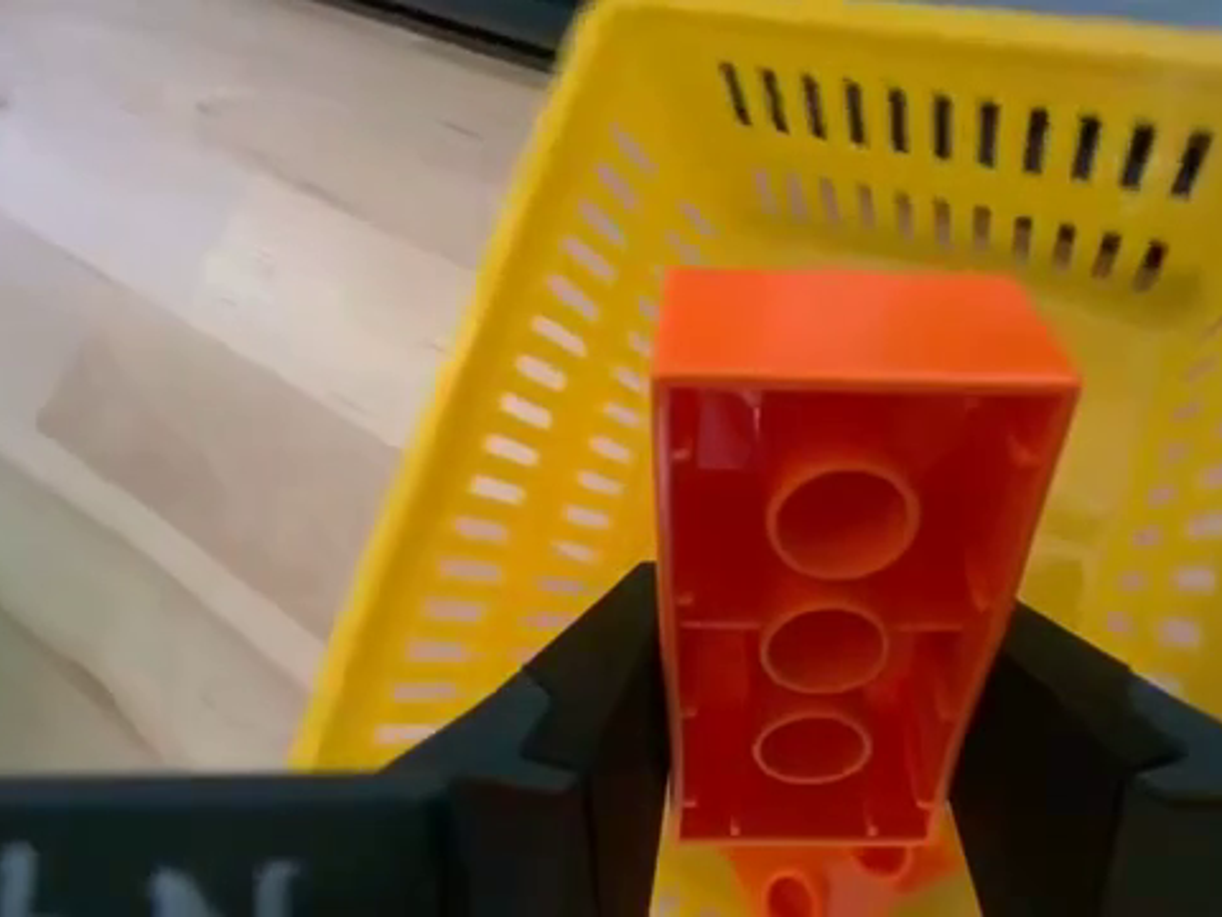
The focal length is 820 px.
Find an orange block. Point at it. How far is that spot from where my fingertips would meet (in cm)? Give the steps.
Where the fingertips would meet: at (797, 591), depth ≈ 10.9 cm
Orange block: at (864, 393), depth ≈ 6.3 cm
Ahead = object depth - fingertip depth = 6.3 - 10.9 = -4.6 cm
Right of the fingertips ≈ 0.1 cm
Down from the fingertips ≈ -2.3 cm
Straight-line distance = sqrt(ahead^2 + right^2 + down^2) = sqrt((-4.6)^2 + 0.1^2 + (-2.3)^2) = 5.1 cm
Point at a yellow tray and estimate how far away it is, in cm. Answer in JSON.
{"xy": [1169, 169], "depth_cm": 11.1}
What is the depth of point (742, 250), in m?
0.164
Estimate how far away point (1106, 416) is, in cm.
14.1
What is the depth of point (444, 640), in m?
0.128
